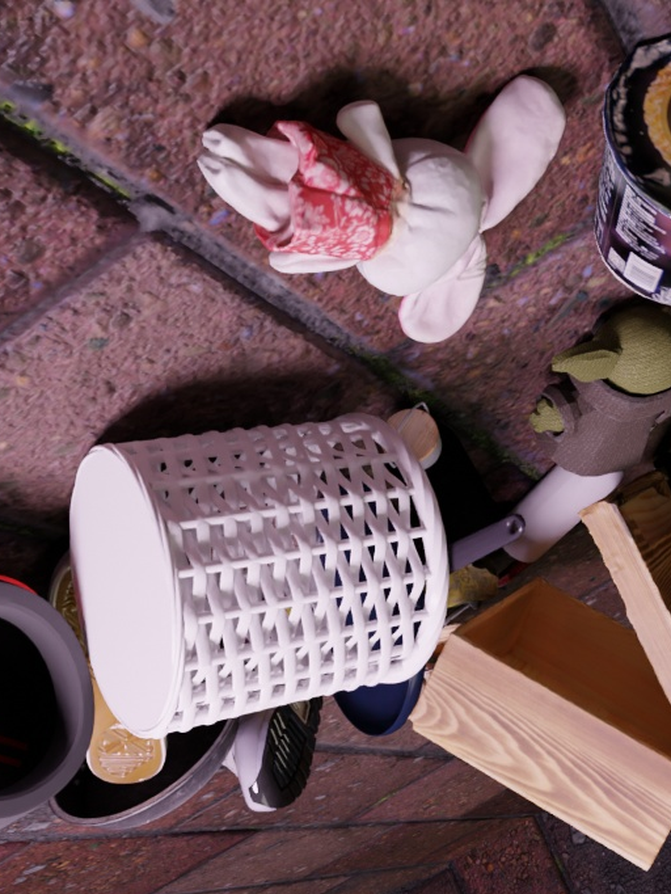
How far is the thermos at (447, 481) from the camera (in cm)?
95.2
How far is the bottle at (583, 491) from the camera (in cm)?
110.0
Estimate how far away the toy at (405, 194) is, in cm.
61.8
